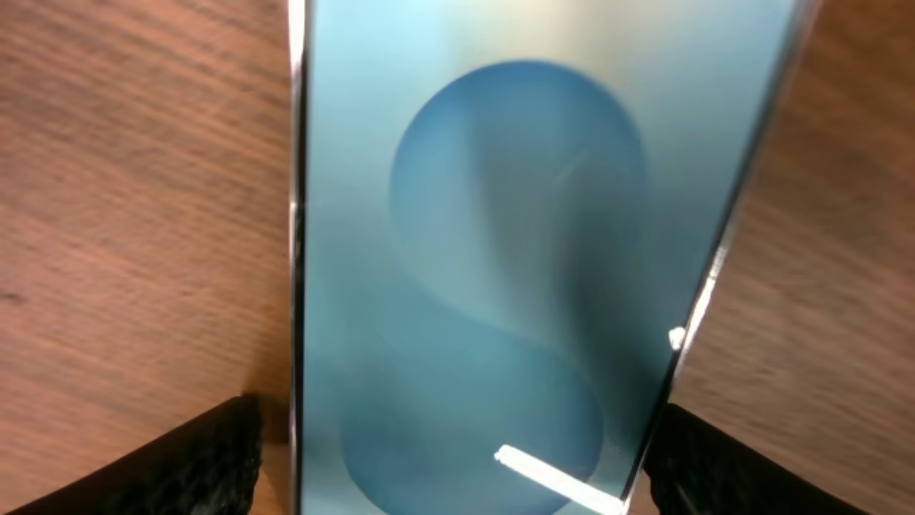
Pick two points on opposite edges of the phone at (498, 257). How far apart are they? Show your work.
Actual span ≈ 7.6 cm
Edge pixels: (292, 257), (721, 257)
Span in pixels = 721 - 292 = 429 px
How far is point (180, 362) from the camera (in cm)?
9.0
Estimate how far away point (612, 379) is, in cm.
9.1
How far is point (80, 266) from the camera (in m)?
0.082
